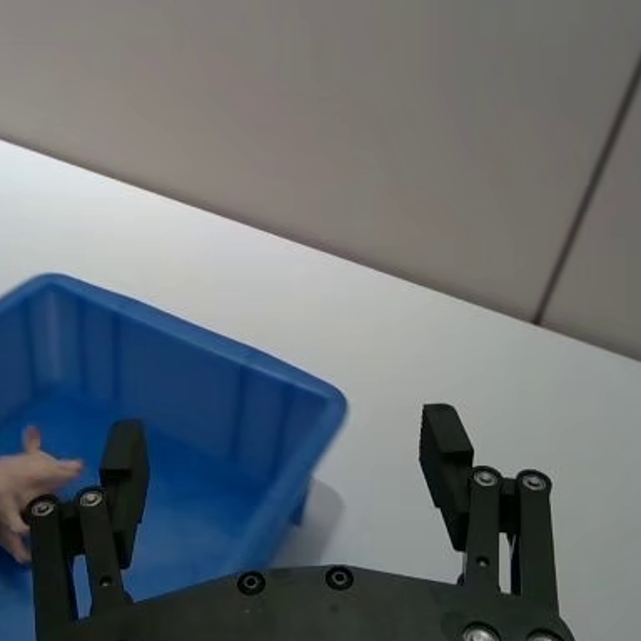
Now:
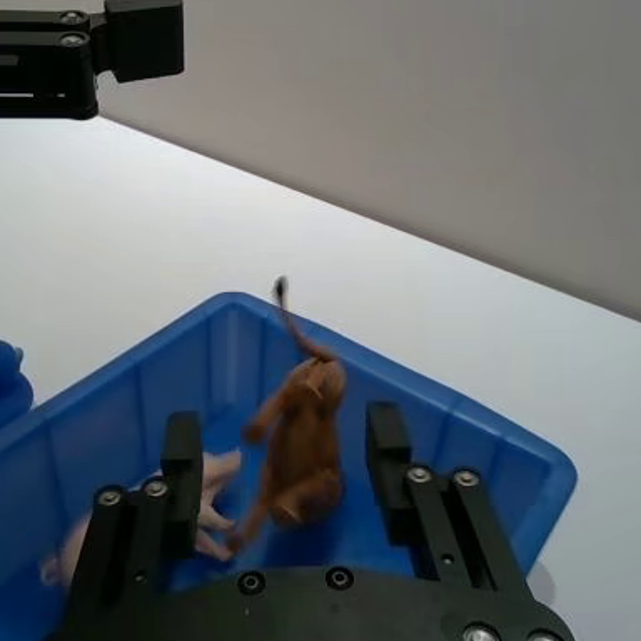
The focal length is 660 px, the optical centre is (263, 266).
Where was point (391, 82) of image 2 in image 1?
[203, 77]
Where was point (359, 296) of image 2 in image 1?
[181, 276]
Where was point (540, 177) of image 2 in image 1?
[336, 163]
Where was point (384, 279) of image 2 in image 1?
[204, 260]
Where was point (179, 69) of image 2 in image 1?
out of view
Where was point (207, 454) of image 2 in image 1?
[32, 429]
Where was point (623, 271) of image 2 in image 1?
[409, 243]
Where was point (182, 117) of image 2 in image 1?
[4, 110]
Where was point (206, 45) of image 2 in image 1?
[23, 38]
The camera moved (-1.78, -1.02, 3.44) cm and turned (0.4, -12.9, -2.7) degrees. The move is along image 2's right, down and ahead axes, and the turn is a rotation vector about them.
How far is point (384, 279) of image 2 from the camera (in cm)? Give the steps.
Same point in image 1: (204, 260)
Lens distortion: small
With the camera's turn undone = (204, 260) rotated by (-0.4, 12.9, 2.7) degrees = (353, 265)
Parallax in x = 353 − 384 = -31 px
Pixels from centre = 353 − 263 = 90 px
Depth = (focal length × move right − pixels from centre × move ahead) / parallax = (660 × (-1.78) − 90 × 3.44) / (-31) = (-1174.8 − 309.6) / (-31) = -1484.4 / (-31) = 47.9 cm
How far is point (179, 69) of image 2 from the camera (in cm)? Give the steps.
Same point in image 1: out of view, so can't triangulate
Depth by eye ≈ 16.5 cm
